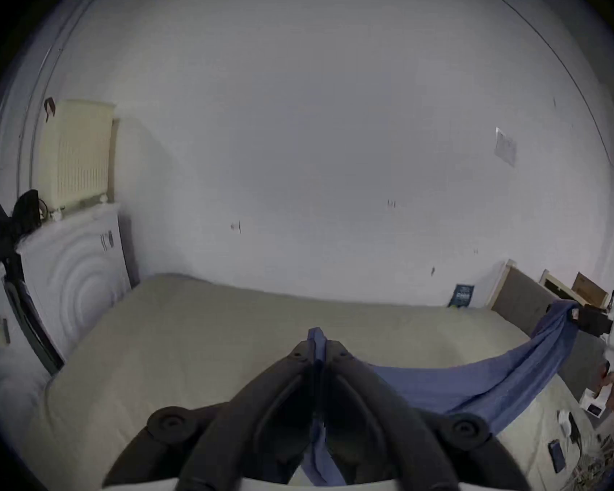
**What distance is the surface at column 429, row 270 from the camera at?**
I'd estimate 930 millimeters.

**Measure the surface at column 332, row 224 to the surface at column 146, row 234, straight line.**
Around 928 millimeters.

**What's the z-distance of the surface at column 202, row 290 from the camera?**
It's 812 millimeters away.

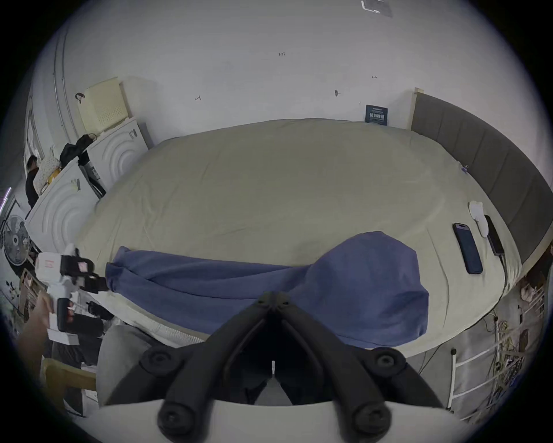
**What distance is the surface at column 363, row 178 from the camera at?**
I'd estimate 406 millimeters.

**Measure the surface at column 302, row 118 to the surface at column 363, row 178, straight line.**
Around 830 millimeters.

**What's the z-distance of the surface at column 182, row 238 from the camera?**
It's 325 millimeters away.

